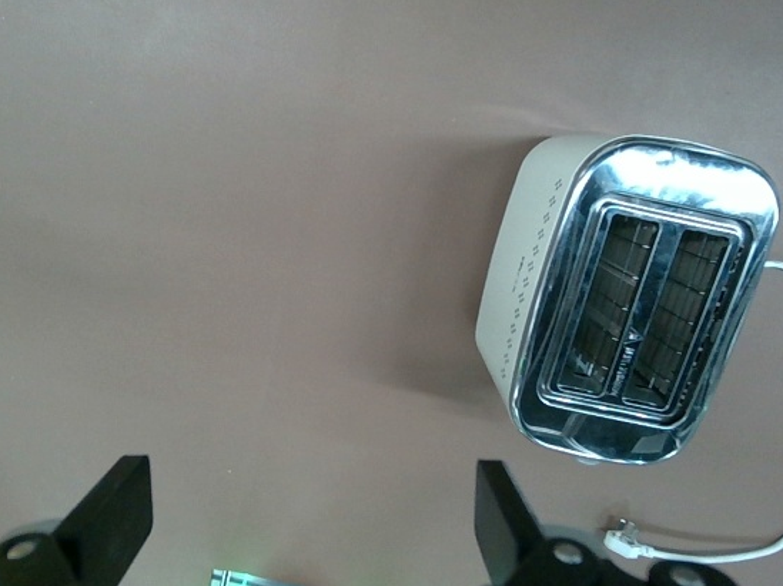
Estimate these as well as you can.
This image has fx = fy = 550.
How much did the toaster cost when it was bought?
I can't tell what the toaster cost from the photo.
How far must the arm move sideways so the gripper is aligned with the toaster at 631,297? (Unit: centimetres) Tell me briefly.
Roughly 21.8 cm to the right.
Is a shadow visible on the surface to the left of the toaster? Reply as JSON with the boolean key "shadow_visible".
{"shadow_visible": true}
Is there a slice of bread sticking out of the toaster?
No, there is no bread sticking out of the toaster.
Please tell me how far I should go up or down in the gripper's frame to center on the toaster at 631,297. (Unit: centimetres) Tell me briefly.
Should be 1.1 cm up.
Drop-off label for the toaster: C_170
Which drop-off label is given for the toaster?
C_170
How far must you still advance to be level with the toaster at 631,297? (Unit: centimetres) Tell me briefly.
24.4 cm more.
